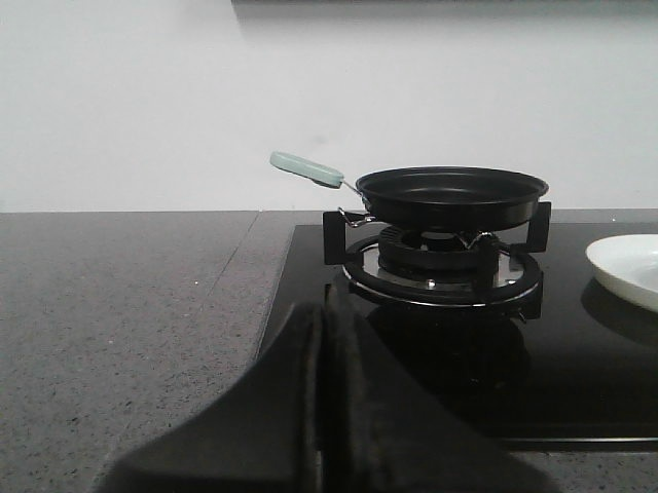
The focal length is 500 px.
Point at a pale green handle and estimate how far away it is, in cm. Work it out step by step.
Position in the image: (330, 177)
Edges: (270, 156), (342, 181)
Span in pixels = sqrt((342 - 270)**2 + (181 - 156)**2) = 76 px
Real span ~ 6.1 cm
Depth = focal length * real span / span in pixels = 500 * 6.1 / 76 = 40.1 cm
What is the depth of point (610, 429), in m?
0.26
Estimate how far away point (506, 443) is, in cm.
24.8
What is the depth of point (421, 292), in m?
0.40
